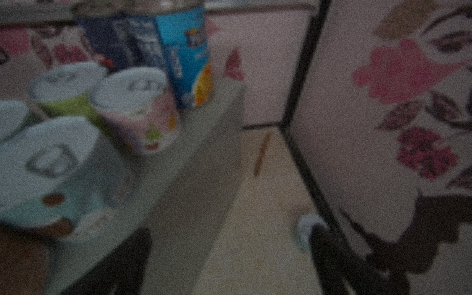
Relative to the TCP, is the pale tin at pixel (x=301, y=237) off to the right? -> yep
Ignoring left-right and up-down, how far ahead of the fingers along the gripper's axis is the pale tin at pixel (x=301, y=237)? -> In the gripper's forward direction, the gap from the tips to the pale tin at pixel (x=301, y=237) measures 0.189 metres.
